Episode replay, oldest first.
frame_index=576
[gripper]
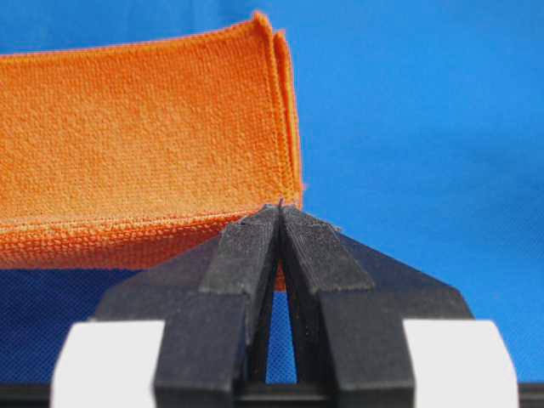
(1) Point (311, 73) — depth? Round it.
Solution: About 25cm
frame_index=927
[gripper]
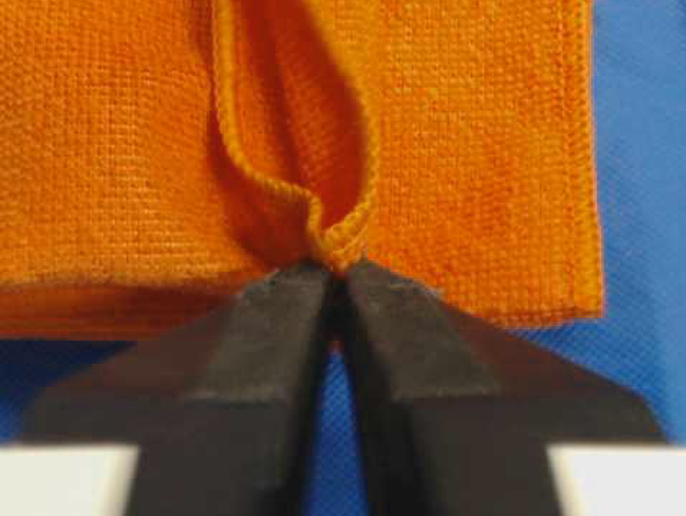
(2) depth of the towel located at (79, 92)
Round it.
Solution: About 16cm
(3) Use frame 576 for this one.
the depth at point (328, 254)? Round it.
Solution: About 10cm
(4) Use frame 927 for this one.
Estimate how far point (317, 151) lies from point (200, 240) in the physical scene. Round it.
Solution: About 3cm
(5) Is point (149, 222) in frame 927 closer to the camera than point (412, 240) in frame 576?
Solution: Yep
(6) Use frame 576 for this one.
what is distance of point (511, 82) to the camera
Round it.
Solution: About 26cm
